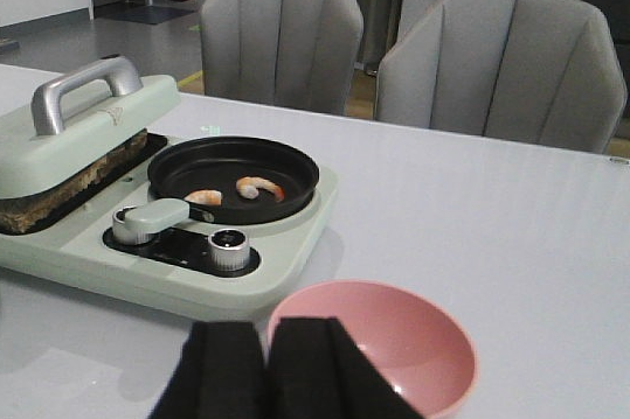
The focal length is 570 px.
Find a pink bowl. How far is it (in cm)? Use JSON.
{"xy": [413, 342], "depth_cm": 40.4}
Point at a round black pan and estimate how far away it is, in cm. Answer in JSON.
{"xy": [205, 163], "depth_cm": 60.5}
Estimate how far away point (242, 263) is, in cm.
43.3
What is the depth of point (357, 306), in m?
0.416
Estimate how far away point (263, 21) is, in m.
1.788
